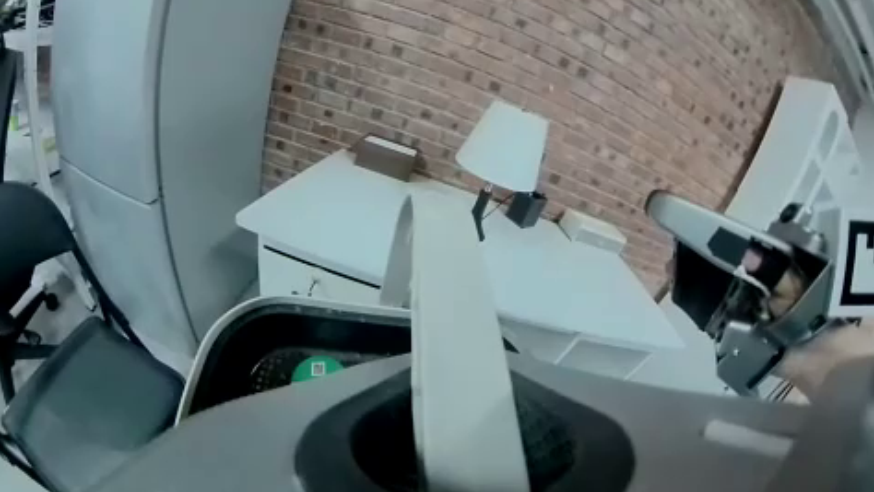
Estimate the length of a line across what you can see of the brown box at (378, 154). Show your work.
Real size ≈ 20.9 cm
Endpoints: (355, 146), (413, 166)
Apparent size = sqrt((413 - 355)^2 + (166 - 146)^2) = 61 px
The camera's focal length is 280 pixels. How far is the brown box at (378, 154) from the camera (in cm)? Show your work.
Depth = focal length * real size / apparent size = 280 * 20.9 / 61 = 95.9 cm
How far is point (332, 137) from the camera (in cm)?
101.2
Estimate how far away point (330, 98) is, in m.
0.95
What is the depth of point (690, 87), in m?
0.90
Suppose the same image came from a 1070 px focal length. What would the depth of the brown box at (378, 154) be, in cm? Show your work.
Depth = focal length * real size / apparent size = 1070 * 20.9 / 61 = 366.6 cm
